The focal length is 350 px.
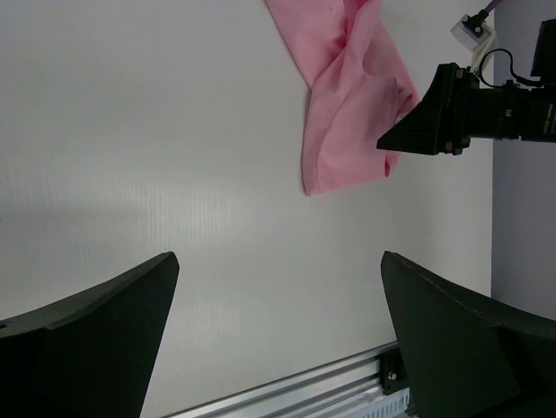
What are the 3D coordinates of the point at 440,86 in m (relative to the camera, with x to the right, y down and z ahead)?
(0.183, -0.138, 0.395)

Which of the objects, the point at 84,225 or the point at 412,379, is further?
the point at 84,225

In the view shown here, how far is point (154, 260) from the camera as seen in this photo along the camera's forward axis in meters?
0.132

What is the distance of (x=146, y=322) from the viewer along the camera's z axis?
0.379 ft

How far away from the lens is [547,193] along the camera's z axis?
71.7cm

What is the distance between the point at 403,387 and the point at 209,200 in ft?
1.554

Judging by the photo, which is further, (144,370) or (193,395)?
(193,395)

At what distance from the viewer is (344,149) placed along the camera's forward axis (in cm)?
48.2

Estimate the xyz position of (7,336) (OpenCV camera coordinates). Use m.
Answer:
(-0.048, 0.022, 0.061)

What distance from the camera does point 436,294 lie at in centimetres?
9.7

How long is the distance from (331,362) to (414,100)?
0.446 metres

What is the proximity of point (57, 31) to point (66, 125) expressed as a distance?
0.287ft

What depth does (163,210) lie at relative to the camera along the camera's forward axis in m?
0.391

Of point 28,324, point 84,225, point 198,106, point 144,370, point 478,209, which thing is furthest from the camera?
point 478,209

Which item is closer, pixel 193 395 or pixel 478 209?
pixel 193 395

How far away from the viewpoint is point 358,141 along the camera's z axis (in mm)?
485

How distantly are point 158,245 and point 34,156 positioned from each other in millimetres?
144

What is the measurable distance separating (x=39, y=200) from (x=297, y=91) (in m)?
0.328

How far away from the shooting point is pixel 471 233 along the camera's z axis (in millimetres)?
710

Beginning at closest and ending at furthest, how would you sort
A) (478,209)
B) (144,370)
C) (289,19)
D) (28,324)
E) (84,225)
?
(28,324)
(144,370)
(84,225)
(289,19)
(478,209)

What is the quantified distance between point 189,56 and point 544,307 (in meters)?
0.829

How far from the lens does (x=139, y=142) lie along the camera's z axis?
377 mm

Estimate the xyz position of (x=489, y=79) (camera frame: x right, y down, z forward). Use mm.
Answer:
(456, -278, 750)
